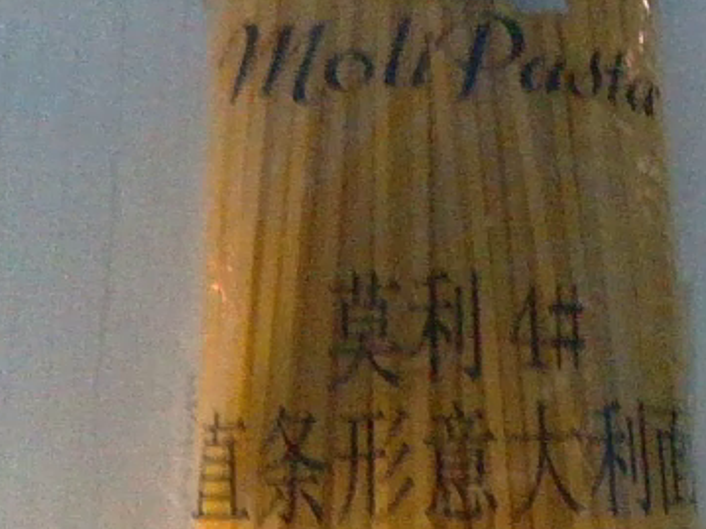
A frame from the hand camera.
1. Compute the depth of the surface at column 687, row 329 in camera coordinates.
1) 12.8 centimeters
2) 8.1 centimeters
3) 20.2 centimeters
1
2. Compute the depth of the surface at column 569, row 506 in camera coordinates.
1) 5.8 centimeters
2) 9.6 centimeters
2
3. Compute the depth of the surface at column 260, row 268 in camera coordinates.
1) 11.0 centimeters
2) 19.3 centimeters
1
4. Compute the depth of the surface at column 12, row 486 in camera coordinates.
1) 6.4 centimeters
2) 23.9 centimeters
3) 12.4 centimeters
3
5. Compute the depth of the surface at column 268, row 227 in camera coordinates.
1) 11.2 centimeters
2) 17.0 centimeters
1
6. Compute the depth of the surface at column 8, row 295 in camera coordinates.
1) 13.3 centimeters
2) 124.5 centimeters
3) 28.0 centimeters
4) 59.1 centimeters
1
